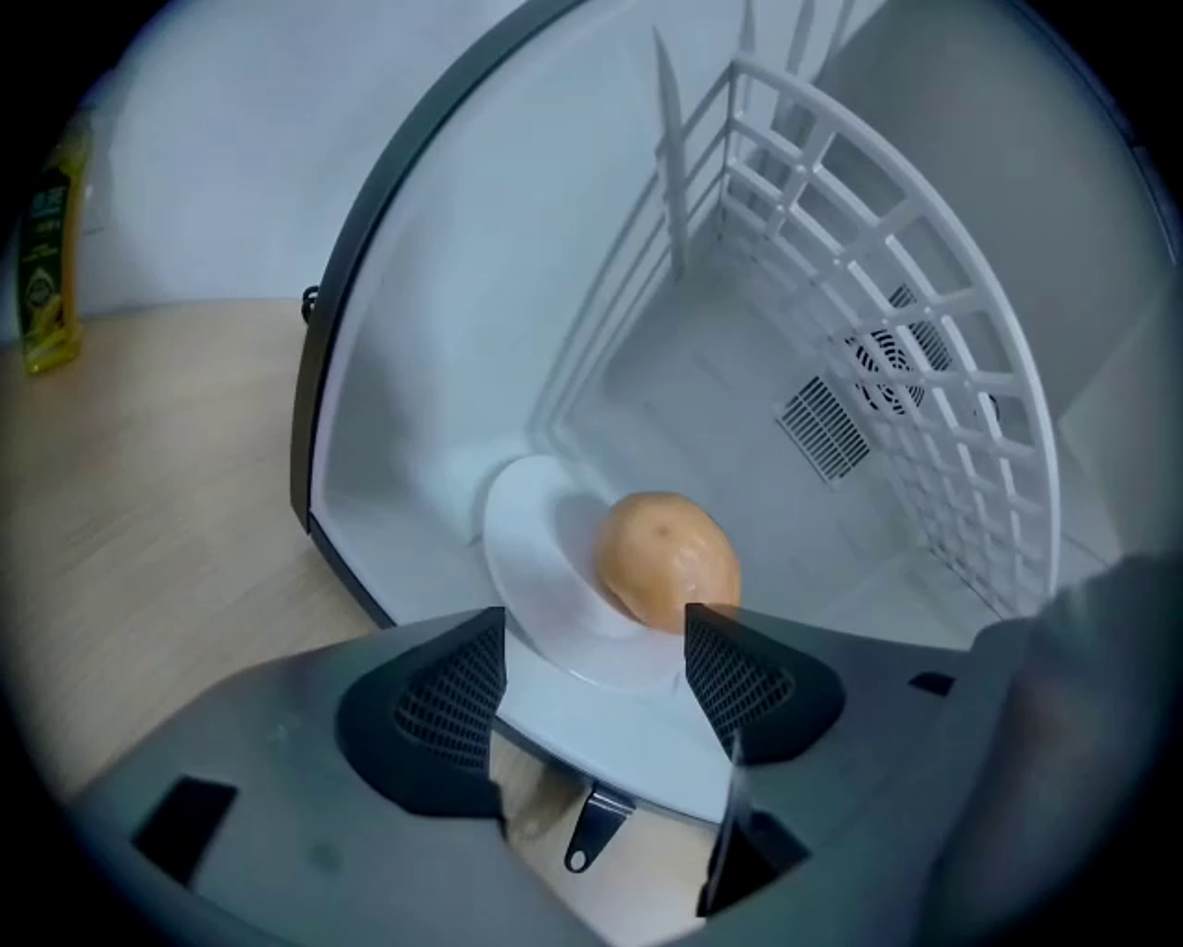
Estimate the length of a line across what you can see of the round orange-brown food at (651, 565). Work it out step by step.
Real size ≈ 6.6 cm
Edges: (609, 588), (722, 529)
Size in the image = √((722 - 609)² + (588 - 529)²) = 127 px
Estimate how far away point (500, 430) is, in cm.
15.0
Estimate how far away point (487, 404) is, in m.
0.119
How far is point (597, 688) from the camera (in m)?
0.106
